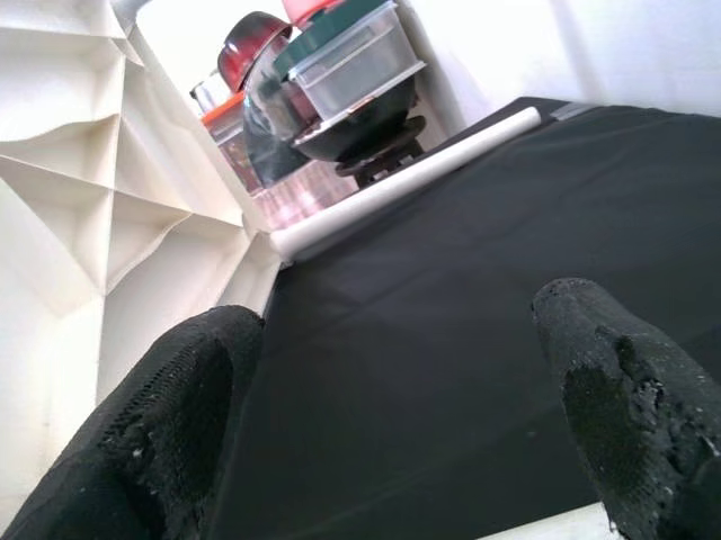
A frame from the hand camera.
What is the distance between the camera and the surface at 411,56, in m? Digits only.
1.106
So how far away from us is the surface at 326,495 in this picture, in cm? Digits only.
26.8
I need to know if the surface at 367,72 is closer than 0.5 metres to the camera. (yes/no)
no
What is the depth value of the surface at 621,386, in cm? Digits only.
6.8
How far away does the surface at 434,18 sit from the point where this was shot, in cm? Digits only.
96.1
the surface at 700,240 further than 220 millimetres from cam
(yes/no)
yes
